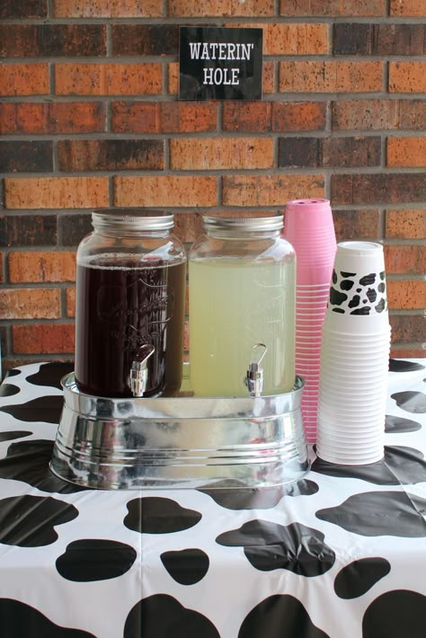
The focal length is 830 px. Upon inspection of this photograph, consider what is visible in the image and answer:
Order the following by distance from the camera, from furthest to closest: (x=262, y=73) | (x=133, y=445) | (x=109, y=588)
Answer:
(x=262, y=73) > (x=133, y=445) > (x=109, y=588)

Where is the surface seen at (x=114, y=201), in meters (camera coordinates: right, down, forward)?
(-0.22, -0.27, 1.88)

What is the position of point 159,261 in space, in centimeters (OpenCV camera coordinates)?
(-7, -8, 110)

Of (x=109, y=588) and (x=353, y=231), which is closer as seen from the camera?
(x=109, y=588)

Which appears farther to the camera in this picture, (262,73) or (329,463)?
(262,73)

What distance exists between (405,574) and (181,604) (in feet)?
0.81

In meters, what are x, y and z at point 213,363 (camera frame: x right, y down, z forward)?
(0.00, 0.06, 1.12)

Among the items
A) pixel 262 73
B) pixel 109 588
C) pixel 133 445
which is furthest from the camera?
pixel 262 73

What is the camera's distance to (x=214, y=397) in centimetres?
107

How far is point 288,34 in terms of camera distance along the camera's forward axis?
182cm

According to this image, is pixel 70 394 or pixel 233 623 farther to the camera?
pixel 70 394

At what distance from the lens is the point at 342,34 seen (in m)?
1.83

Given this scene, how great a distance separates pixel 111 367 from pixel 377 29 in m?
1.15

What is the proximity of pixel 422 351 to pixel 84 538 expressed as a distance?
4.19ft

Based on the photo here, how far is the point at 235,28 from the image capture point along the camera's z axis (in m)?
1.80

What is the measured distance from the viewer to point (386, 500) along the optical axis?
1043mm

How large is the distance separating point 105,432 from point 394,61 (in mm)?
1202

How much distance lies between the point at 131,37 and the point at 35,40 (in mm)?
209

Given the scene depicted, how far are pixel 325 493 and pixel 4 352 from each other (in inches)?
43.7

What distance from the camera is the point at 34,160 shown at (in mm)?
1857

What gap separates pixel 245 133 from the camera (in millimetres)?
1862

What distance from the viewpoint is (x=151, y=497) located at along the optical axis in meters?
1.04

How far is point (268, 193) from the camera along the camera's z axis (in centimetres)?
190
